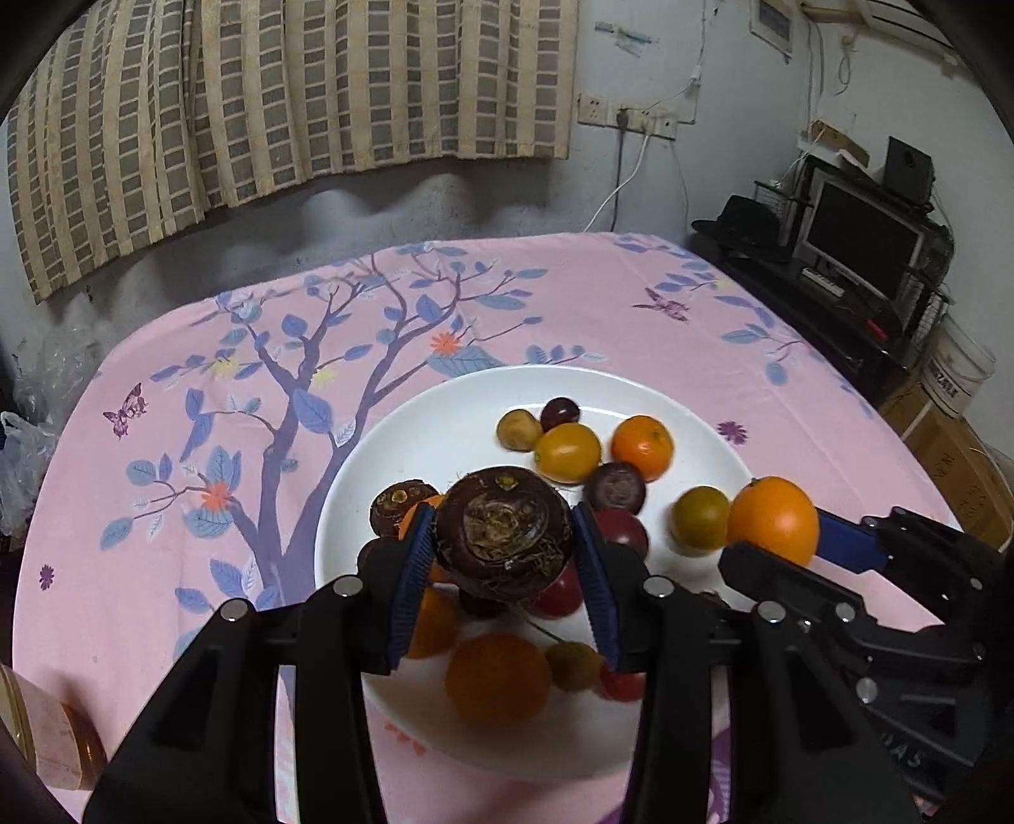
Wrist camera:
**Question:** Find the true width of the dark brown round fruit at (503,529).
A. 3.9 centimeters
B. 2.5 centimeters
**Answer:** A

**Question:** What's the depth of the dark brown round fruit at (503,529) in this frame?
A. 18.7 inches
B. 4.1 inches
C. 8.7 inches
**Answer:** B

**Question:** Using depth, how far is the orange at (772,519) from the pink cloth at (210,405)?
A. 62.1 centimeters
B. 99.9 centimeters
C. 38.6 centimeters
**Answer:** C

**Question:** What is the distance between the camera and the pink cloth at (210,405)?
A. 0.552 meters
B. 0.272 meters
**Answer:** B

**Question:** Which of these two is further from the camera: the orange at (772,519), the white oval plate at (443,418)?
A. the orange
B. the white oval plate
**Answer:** B

